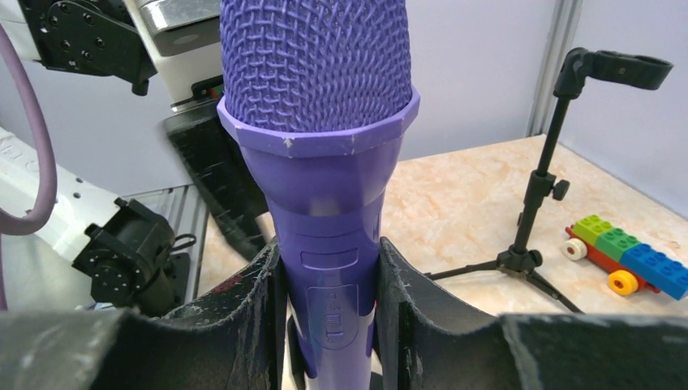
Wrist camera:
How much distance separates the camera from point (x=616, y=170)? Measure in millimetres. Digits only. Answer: 633
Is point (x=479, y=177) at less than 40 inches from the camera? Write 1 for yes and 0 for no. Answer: 1
